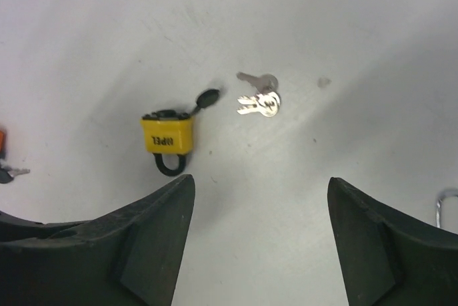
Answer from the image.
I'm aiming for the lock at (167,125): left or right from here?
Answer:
left
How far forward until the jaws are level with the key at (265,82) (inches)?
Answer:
5.4 inches
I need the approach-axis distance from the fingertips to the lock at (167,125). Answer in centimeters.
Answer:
11.0 centimeters
